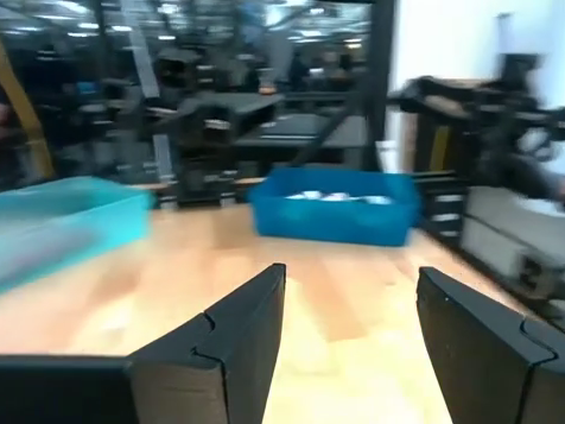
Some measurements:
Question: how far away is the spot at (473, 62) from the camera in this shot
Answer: ~129.5 in

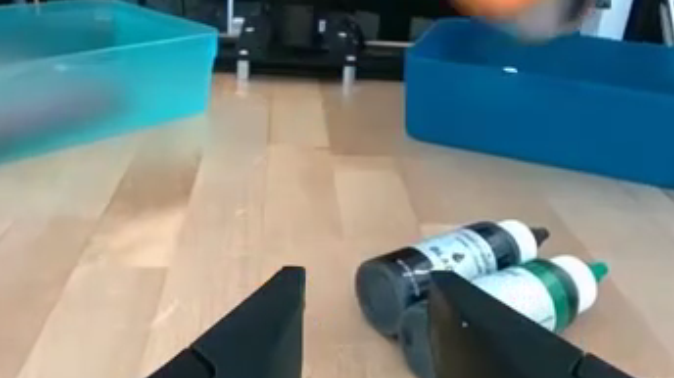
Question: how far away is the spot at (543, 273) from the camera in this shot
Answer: ~11.5 in

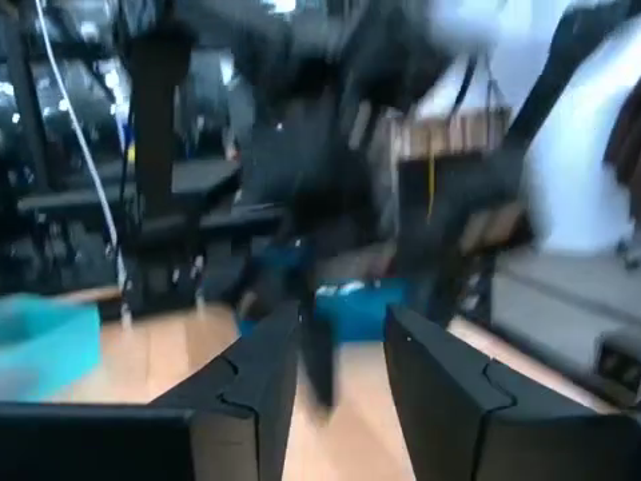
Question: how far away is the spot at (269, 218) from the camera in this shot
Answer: ~36.5 in

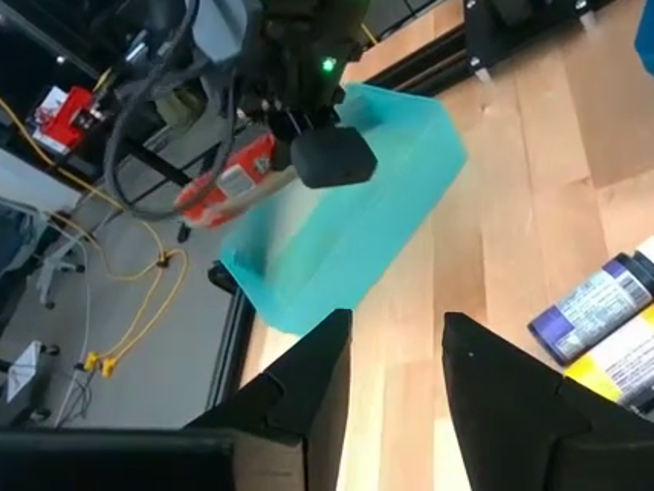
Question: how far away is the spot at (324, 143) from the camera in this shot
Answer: ~14.7 in

